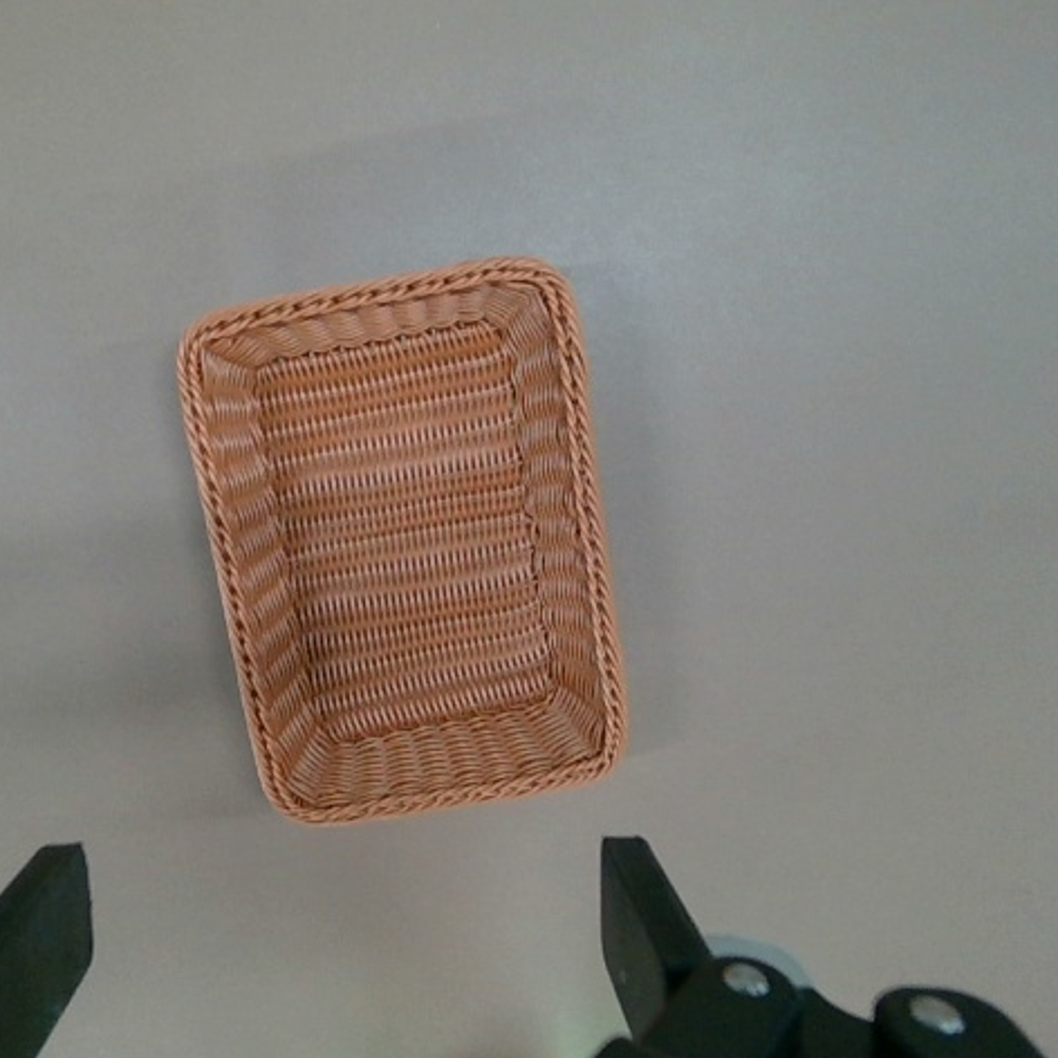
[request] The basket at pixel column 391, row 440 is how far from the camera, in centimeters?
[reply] It's roughly 58.9 cm from the lens.
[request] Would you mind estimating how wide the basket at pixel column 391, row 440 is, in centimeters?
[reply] Maybe 24.4 cm.
